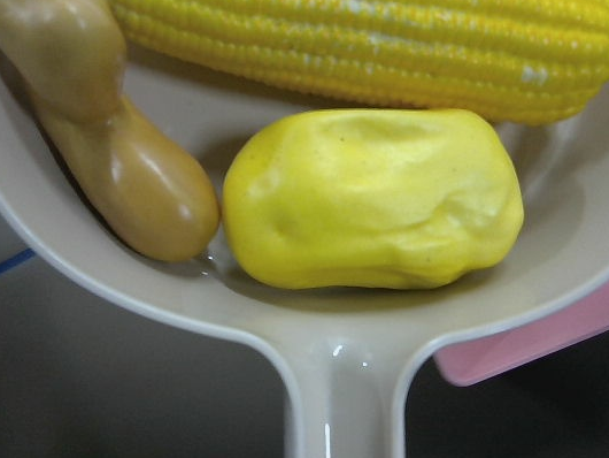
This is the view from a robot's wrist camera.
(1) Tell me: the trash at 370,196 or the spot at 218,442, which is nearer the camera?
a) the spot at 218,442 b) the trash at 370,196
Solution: b
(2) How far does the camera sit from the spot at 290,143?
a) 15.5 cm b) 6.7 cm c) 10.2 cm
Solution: a
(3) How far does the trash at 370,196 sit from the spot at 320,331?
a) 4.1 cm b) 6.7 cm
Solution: a
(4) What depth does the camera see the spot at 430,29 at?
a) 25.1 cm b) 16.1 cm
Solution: b
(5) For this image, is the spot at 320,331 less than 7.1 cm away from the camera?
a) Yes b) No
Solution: b
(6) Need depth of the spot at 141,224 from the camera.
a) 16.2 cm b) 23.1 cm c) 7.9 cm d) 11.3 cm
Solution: a
